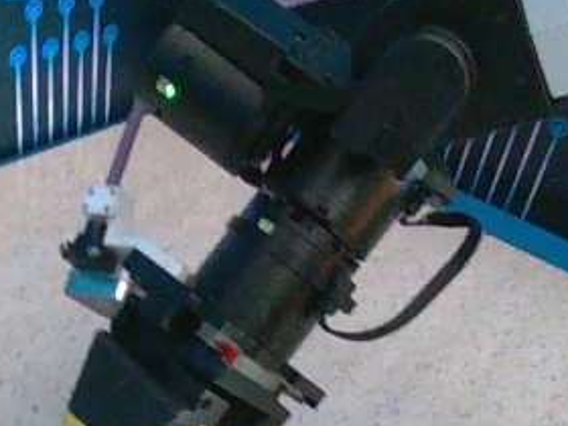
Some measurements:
Question: How far into the scene is pixel (510, 362), counting from the camera? (in centimetres) Reply in plain English.
Answer: Roughly 57.7 centimeters.

Question: Please report the distance between the lens and pixel (238, 78). (in centimetres) Reply in plain English.
Answer: Depth: 33.1 centimeters.

Question: Can you tell if pixel (495, 163) is more than 100 centimeters away from the camera?
Answer: No

